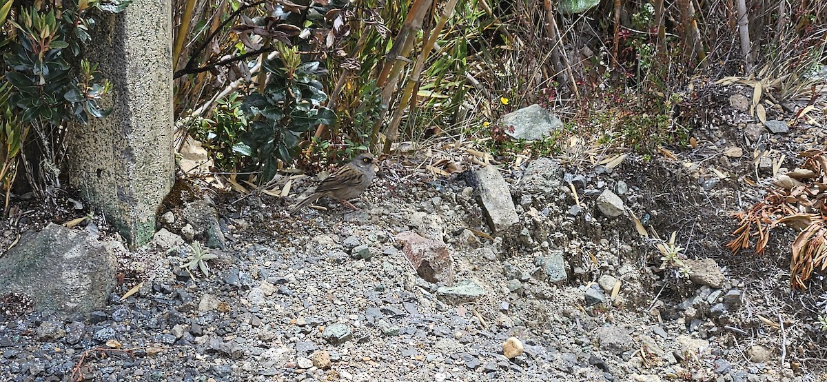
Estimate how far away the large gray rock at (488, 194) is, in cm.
362.5
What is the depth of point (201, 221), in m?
2.939
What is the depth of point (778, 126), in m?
4.004
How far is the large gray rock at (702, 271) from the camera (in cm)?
345.3
